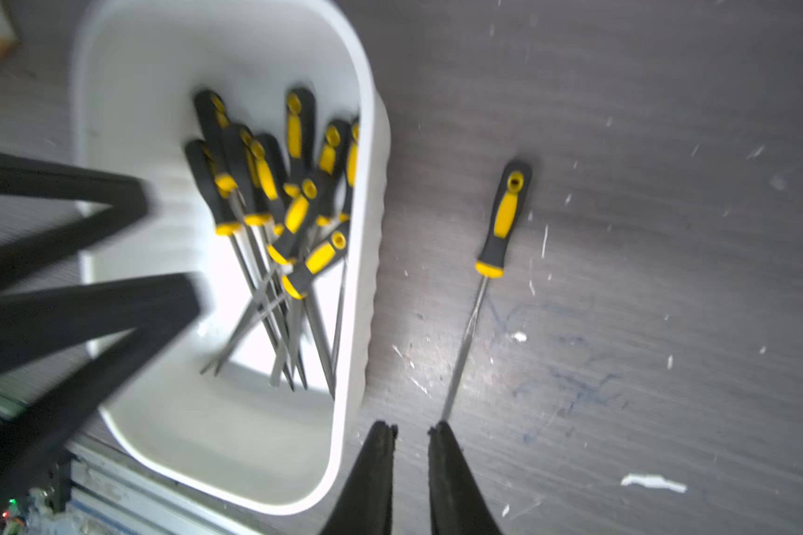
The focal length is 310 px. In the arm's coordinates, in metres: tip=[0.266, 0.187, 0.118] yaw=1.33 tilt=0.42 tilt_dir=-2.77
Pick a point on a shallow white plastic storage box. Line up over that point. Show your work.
Shallow white plastic storage box: at (247, 37)
Where the gripper would land: (462, 319)
Gap right in the picture ≈ -0.103 m
Gap up in the picture ≈ 0.144 m
Picture right, in the arm's axes = (cos(yaw), sin(yaw)) = (cos(1.33), sin(1.33)) = (0.238, 0.971)
Picture up, in the arm's axes = (-sin(yaw), cos(yaw)) = (-0.971, 0.238)
Move = gap right × picture right + gap up × picture up = -0.103 × (0.238, 0.971) + 0.144 × (-0.971, 0.238) = (-0.164, -0.066) m
New position = tip + move = (0.266, 0.187) + (-0.164, -0.066) = (0.102, 0.121) m
Length of the move = √((-0.164)² + (-0.066)²) = 0.177 m
Lined up before the move (within 0.02 m)? 0.177 ≥ 0.02, so no
